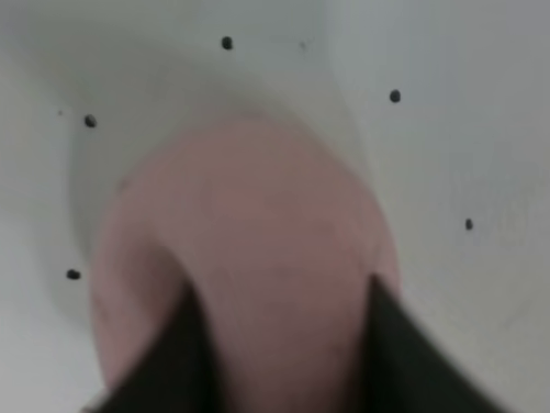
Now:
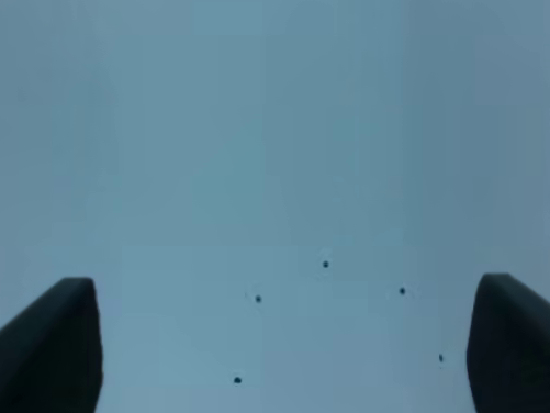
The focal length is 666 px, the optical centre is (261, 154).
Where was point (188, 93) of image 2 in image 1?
out of view
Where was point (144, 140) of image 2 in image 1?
out of view
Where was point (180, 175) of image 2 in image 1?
out of view
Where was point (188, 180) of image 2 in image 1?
out of view
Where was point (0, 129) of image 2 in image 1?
out of view
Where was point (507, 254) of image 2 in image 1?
out of view
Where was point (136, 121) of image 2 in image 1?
out of view
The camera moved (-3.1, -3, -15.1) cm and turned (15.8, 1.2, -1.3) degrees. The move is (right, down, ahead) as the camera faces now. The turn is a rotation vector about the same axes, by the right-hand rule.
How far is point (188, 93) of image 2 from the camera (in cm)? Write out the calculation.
Match in image 1: out of view, so can't triangulate
Estimated depth ~ 27.3 cm
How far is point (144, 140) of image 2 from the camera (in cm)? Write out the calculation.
Match in image 1: out of view, so can't triangulate
Estimated depth ~ 27.6 cm
